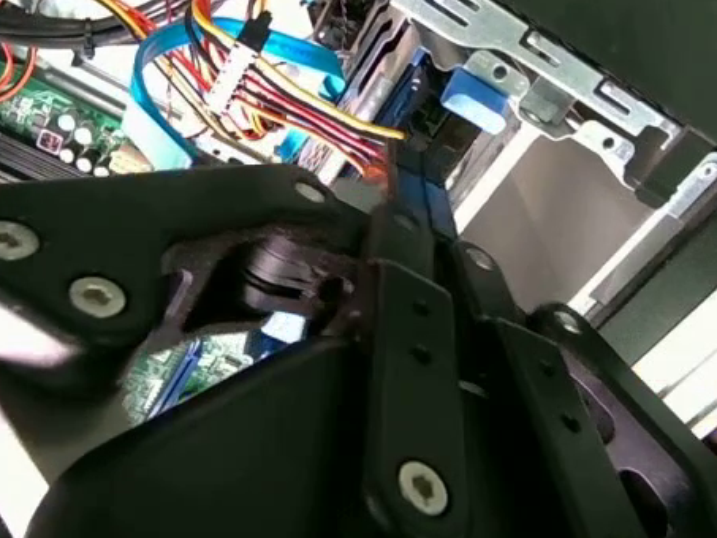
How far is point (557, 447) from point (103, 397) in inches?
2.20

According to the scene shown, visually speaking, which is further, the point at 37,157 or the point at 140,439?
the point at 37,157

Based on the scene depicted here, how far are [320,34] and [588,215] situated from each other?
136mm

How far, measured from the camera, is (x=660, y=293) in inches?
6.72

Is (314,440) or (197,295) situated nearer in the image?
(314,440)

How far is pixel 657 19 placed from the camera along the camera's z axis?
13.1 cm

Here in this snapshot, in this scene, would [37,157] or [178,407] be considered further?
[37,157]

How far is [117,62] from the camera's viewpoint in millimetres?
300

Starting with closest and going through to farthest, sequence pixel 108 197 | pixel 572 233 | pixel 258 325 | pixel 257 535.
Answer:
pixel 257 535 < pixel 108 197 < pixel 258 325 < pixel 572 233

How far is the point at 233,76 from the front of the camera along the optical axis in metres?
0.144

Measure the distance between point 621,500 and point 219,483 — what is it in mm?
48

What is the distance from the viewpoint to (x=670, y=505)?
9.6 centimetres

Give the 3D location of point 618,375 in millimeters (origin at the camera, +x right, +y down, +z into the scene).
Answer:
(47, 19, 114)

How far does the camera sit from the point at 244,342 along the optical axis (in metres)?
0.389

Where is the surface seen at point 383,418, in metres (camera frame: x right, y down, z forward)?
(0.003, 0.017, 0.072)

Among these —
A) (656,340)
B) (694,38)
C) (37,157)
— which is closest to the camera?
(694,38)

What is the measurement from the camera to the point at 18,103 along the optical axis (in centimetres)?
30.1

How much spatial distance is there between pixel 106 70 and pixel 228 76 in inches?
7.52

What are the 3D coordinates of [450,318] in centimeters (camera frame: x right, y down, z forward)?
(1.4, 0.7, 9.6)

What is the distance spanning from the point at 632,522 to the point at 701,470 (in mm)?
28

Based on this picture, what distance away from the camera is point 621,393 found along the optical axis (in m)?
0.110

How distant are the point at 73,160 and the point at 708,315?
0.385m

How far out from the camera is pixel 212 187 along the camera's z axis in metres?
0.100
